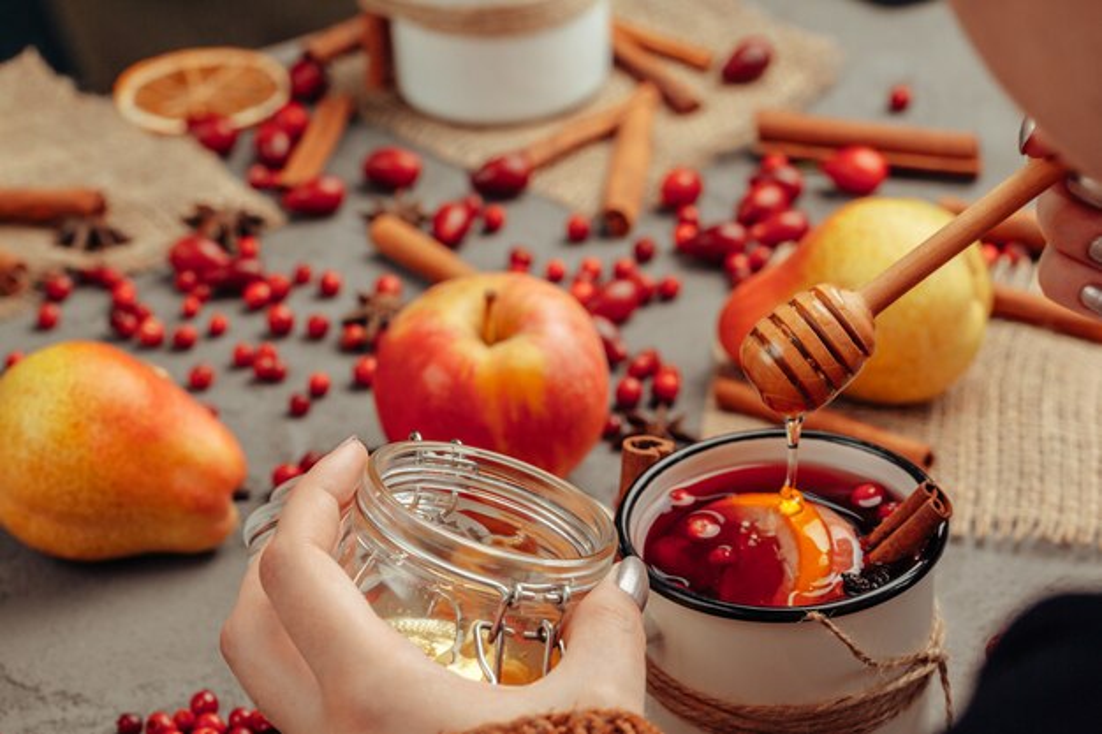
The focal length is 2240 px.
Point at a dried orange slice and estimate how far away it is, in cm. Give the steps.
Position in the image: (201, 88)
Edge pixels: (115, 95), (289, 81)
Size in the image = sqrt((289 - 115)**2 + (95 - 81)**2) = 175 px
True size ~ 7.9 cm
Depth = focal length * true size / size in the image = 2240 * 7.9 / 175 = 101.1 cm
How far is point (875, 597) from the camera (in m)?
0.550
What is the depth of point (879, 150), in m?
0.926
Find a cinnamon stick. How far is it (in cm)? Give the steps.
Position in the image: (819, 421)
Edge pixels: (713, 389), (932, 455)
Size in the image = sqrt((932 - 713)**2 + (455 - 389)**2) = 229 px
True size ~ 7.6 cm
Depth = focal length * true size / size in the image = 2240 * 7.6 / 229 = 74.3 cm
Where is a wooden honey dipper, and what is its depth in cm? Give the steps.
Position in the image: (845, 317)
Edge pixels: (757, 388), (1057, 162)
Size in the image = sqrt((1057 - 757)**2 + (388 - 162)**2) = 376 px
True size ~ 9.4 cm
Depth = focal length * true size / size in the image = 2240 * 9.4 / 376 = 56.0 cm
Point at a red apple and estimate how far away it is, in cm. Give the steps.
Position in the image: (497, 370)
Edge pixels: (379, 347), (608, 391)
Size in the image = sqrt((608 - 379)**2 + (391 - 347)**2) = 233 px
True size ~ 7.4 cm
Depth = focal length * true size / size in the image = 2240 * 7.4 / 233 = 71.1 cm
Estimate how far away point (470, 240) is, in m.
0.897
